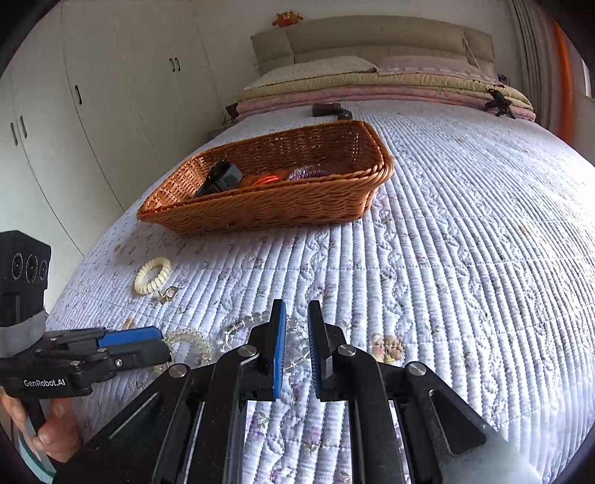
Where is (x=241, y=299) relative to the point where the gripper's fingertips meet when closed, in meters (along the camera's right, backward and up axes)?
(-0.046, -0.053, -0.006)

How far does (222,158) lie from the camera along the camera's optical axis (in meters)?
0.342

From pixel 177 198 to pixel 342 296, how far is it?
0.262 metres

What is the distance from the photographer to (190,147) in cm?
147.2

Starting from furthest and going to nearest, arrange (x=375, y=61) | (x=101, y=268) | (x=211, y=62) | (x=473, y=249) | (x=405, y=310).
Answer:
(x=211, y=62) > (x=375, y=61) > (x=101, y=268) > (x=473, y=249) > (x=405, y=310)

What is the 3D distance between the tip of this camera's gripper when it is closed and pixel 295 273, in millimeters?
62

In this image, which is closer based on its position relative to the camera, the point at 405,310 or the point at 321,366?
the point at 321,366

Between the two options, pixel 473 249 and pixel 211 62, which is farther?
pixel 211 62

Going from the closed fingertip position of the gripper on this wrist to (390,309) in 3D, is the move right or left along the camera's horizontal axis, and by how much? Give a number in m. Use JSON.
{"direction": "right", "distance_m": 0.064}

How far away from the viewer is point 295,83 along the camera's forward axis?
0.934 metres

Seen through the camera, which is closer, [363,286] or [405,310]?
[405,310]

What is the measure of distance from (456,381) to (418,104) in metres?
1.010

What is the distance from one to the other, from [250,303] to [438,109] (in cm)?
94.9

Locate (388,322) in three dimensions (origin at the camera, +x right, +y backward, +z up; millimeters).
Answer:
(62, -139, -50)

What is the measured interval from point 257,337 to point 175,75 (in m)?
1.903

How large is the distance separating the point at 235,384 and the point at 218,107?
87.07 inches

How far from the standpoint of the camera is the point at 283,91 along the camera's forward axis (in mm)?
963

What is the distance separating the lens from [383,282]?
0.540 ft

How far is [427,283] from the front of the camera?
153mm

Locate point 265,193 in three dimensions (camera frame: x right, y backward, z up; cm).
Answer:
(-2.5, -17.9, 4.4)

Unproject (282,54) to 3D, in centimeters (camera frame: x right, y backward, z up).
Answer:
(-10.6, -121.9, 140.6)

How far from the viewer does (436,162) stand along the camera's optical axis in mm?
290

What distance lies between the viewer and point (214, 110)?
1.656 metres

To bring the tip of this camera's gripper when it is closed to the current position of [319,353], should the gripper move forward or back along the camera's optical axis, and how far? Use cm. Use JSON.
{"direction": "back", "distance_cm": 5.0}

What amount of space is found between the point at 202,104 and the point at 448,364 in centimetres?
206.9

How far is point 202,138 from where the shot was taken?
1.576 metres

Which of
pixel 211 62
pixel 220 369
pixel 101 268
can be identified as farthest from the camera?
pixel 211 62
